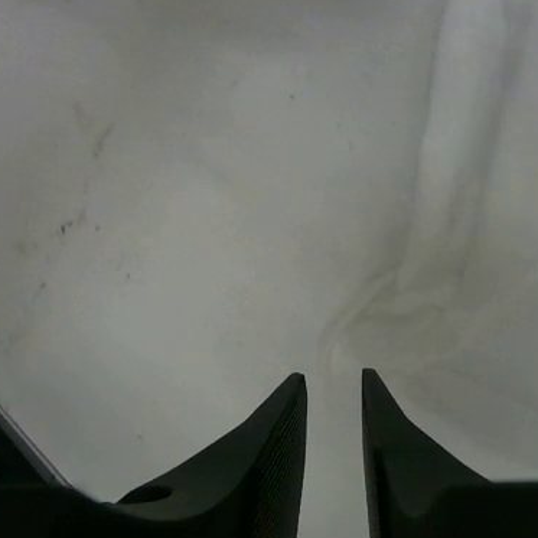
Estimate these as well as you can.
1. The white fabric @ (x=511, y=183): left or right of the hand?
right
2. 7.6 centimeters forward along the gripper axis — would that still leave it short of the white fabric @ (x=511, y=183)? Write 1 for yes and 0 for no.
0
